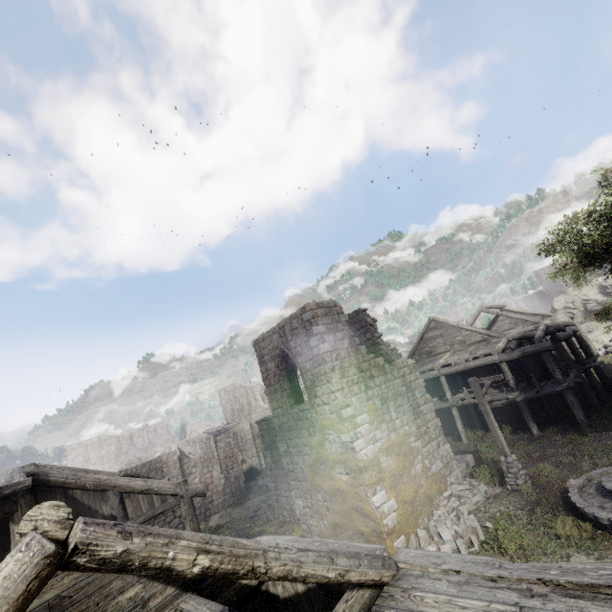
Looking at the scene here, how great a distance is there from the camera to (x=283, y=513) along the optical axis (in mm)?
19766

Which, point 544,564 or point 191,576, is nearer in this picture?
point 191,576

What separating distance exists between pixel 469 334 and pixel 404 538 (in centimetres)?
1539

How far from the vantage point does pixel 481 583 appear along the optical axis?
452cm

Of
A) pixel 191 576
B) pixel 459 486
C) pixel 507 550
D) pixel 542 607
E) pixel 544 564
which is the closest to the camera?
pixel 191 576

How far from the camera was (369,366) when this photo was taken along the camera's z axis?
14.6 meters

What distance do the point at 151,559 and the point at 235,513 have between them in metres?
24.7

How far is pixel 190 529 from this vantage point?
41.4 ft

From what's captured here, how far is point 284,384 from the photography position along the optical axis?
16016 mm

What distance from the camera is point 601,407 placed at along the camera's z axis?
1728 centimetres

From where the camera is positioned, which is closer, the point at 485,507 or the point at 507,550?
the point at 507,550

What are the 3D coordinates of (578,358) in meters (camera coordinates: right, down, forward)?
(17.50, 3.35, 19.69)

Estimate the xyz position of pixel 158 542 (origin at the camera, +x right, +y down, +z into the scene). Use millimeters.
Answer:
(-1629, 2610, 3375)

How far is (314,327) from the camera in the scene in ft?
44.4

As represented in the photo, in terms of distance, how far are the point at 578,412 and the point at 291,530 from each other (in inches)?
673

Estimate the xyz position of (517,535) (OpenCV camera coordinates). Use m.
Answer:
(6.93, 7.49, 10.01)

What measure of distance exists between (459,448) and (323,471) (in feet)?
37.8

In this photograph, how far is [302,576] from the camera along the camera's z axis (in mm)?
4266

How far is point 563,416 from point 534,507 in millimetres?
9762

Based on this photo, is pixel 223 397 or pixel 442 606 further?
pixel 223 397

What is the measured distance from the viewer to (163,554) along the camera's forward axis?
3.35 meters

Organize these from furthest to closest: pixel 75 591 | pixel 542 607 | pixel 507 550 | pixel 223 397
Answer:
pixel 223 397 → pixel 507 550 → pixel 75 591 → pixel 542 607

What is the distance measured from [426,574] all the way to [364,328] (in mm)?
14037
